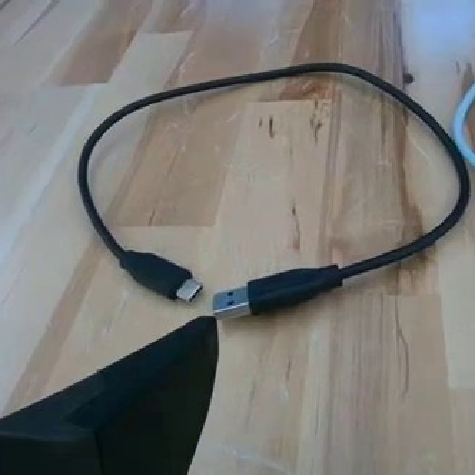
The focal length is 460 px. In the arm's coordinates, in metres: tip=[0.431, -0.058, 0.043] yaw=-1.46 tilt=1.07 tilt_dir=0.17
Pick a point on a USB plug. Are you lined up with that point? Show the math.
USB plug: pixel (276, 292)
Where the gripper would land, going straight down: (353, 412)
Error right in the image: about -0.023 m
Error up in the image: about 0.038 m
Image right, in the arm's axes = (cos(yaw), sin(yaw)) = (cos(-1.46), sin(-1.46)) = (0.111, -0.994)
Image up, in the arm's axes = (-sin(yaw), cos(yaw)) = (0.994, 0.111)
Move = error right * image right + error up * image up = -0.023 * (0.111, -0.994) + 0.038 * (0.994, 0.111) = (0.035, 0.027) m
Goal = tip + move = (0.431, -0.058) + (0.035, 0.027) = (0.466, -0.031) m
Distance to move = sqrt(0.035^2 + 0.027^2) = 0.044 m
Lined up (within 0.02 m)? 0.044 >= 0.02, so no
